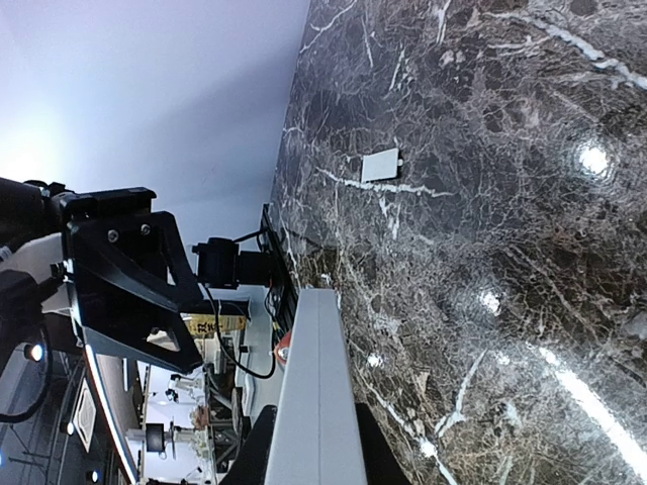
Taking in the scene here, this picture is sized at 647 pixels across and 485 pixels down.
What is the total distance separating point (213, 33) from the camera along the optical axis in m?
0.584

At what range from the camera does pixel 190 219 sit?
0.758 meters

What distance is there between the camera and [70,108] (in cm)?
57.0

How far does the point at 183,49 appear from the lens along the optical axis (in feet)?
1.914

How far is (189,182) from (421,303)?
24.56 inches

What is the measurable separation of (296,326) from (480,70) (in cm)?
18.1

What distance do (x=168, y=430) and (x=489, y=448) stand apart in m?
3.618

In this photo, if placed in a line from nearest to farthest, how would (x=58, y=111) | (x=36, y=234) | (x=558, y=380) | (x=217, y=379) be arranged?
1. (x=558, y=380)
2. (x=36, y=234)
3. (x=58, y=111)
4. (x=217, y=379)

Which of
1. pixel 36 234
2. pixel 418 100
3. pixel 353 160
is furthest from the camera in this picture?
pixel 353 160

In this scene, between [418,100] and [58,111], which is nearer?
[418,100]

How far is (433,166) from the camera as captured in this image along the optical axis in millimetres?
224

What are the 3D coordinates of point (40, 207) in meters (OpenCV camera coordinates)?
(-0.203, -0.027, 0.202)

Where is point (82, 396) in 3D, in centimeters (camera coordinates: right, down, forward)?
(-360.3, 238.3, 420.0)

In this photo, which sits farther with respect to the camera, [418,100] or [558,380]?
[418,100]

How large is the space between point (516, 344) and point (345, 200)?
0.245 meters

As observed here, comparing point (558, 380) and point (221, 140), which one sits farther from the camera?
point (221, 140)

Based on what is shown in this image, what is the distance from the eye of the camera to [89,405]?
14.329 feet

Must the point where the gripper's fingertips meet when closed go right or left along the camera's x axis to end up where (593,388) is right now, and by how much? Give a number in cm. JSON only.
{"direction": "right", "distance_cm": 11.5}

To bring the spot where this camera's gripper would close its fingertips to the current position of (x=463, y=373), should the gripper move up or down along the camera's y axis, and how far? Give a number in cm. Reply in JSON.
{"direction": "down", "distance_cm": 2.4}

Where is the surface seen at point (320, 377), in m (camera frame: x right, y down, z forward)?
(0.002, 0.037, 0.091)

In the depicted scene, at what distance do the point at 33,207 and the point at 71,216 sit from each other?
71 mm

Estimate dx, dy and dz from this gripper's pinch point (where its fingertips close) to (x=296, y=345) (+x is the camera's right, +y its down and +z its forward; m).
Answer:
(-0.006, -0.018, 0.019)

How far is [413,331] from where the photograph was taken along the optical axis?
0.760ft

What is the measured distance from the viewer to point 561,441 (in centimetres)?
11.0

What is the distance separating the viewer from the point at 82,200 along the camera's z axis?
167 millimetres

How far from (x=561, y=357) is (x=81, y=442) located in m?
5.838

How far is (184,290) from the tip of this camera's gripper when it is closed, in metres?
0.089
